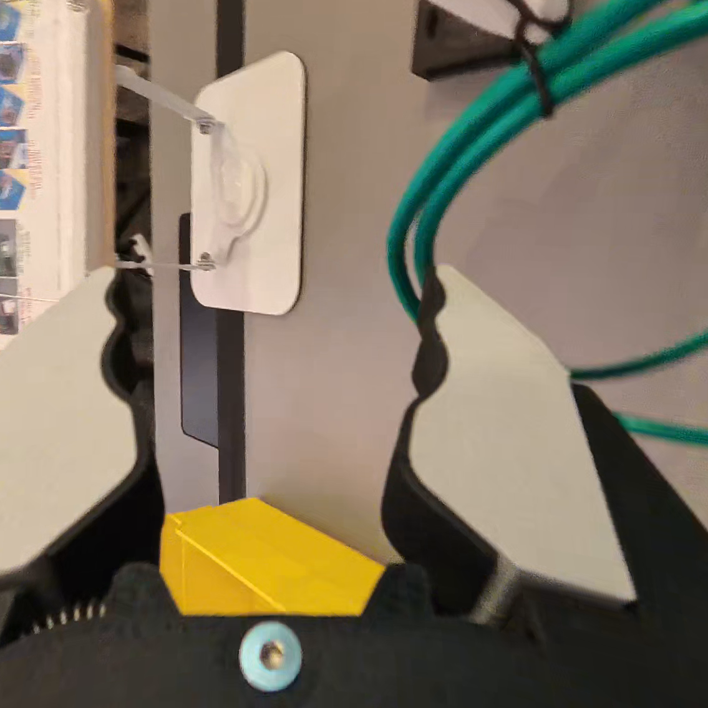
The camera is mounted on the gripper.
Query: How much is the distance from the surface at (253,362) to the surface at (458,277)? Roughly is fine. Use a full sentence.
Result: Between the surface at (253,362) and the surface at (458,277), the distance is 38 centimetres.
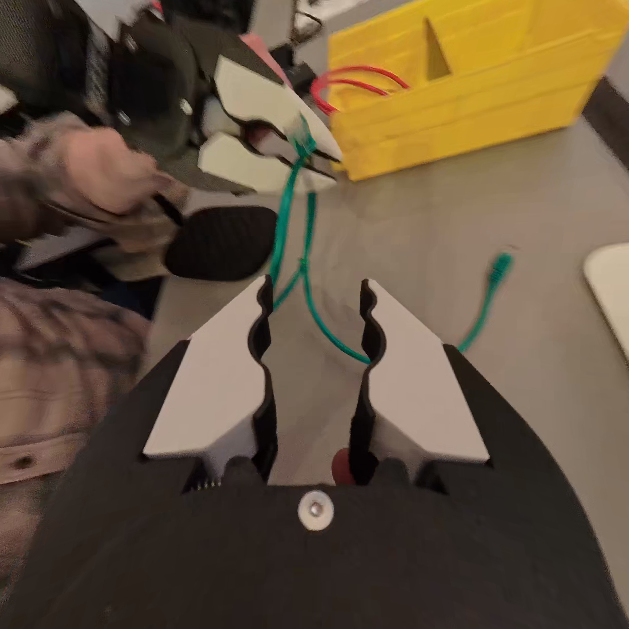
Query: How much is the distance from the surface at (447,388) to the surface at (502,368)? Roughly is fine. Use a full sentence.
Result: Between the surface at (447,388) and the surface at (502,368), the distance is 22 centimetres.
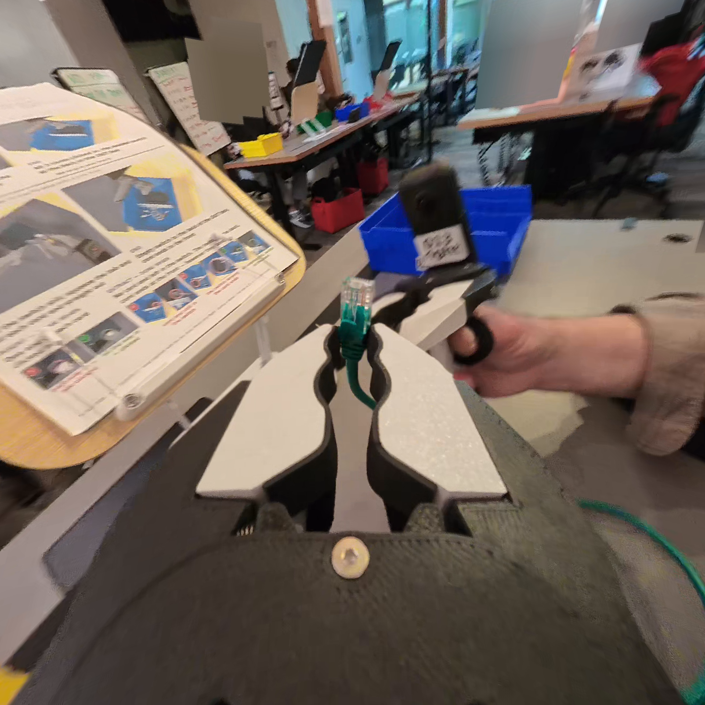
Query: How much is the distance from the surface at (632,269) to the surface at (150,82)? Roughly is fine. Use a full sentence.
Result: Between the surface at (632,269) and the surface at (150,82), the distance is 175 centimetres.
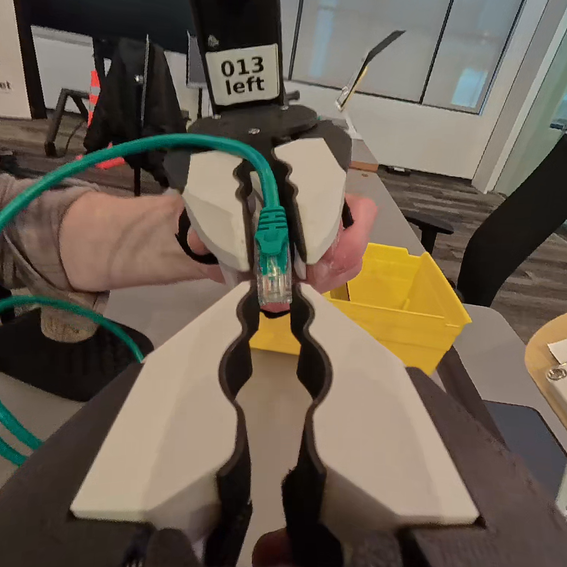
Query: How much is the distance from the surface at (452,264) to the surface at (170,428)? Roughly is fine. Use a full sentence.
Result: Between the surface at (452,264) and the surface at (170,428), the distance is 306 centimetres.
